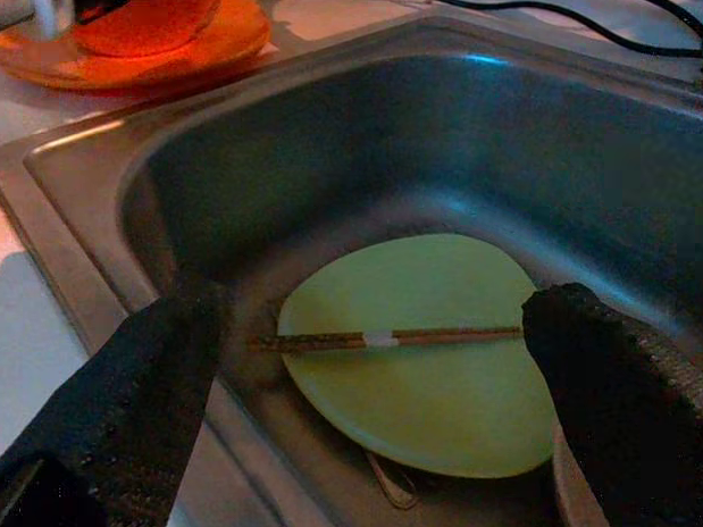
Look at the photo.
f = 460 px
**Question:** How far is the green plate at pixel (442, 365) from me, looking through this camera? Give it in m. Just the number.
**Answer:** 0.343

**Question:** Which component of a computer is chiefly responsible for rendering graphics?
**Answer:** The graphics processing unit (GPU)

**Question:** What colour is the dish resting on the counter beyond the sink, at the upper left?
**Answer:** The dish is orange.

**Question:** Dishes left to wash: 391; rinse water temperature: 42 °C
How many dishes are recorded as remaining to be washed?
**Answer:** There are 391 dishes left to wash.

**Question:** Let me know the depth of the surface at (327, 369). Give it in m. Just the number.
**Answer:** 0.336

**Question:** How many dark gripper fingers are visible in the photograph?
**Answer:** Two fingers

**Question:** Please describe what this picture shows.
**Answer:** The picture shows a metal sink containing a pale green plate with a thin brown stick-like utensil lying across it, viewed between two dark gripper fingers.

